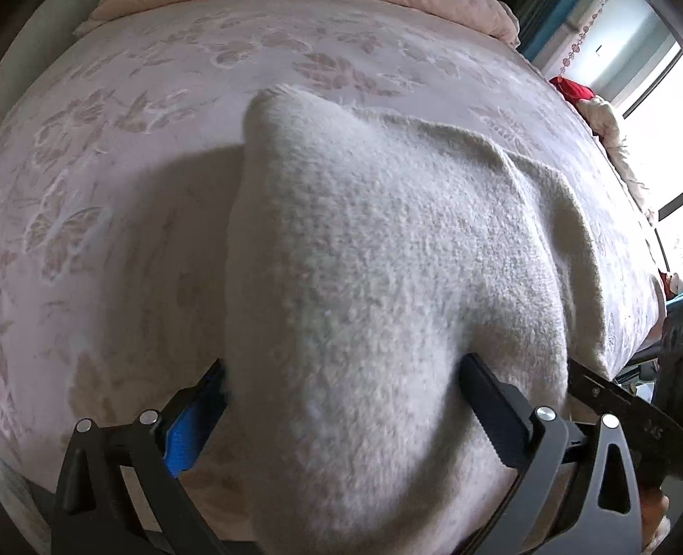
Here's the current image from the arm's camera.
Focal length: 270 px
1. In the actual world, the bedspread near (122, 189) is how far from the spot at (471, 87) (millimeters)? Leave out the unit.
487
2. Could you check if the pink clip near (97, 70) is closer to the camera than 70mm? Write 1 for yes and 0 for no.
Not visible.
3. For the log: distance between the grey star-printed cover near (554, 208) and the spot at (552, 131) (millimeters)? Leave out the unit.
No grey star-printed cover visible.
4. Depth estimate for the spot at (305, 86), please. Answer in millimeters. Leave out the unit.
232
